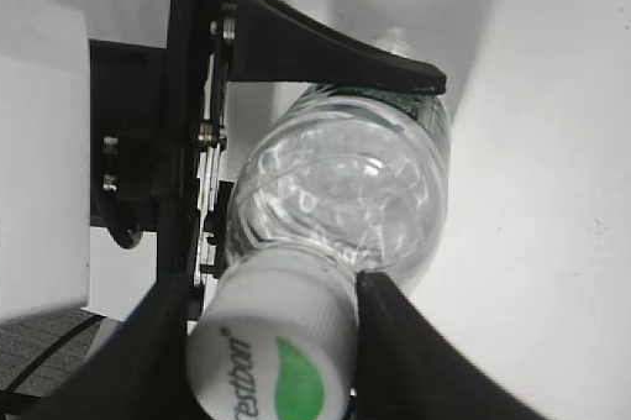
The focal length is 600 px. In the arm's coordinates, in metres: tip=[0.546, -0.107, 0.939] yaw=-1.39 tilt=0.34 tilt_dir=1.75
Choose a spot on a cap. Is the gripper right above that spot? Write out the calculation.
Cap: pixel (272, 372)
Going straight down, the gripper lands at: (275, 321)
Offset right in the image ~ 0.004 m
Offset up in the image ~ -0.001 m
Image right, in the arm's axes = (cos(yaw), sin(yaw)) = (cos(-1.39), sin(-1.39)) = (0.180, -0.984)
Image up, in the arm's axes = (-sin(yaw), cos(yaw)) = (0.984, 0.180)
Move = offset right * image right + offset up * image up = 0.004 * (0.180, -0.984) + (-0.001) * (0.984, 0.180) = (0.000, -0.004) m
New position = tip + move = (0.546, -0.107) + (0.000, -0.004) = (0.546, -0.111) m
Distance to move = sqrt(0.000**2 + (-0.004)**2) = 0.004 m
Lined up (within 0.02 m)? 0.004 < 0.02, so yes
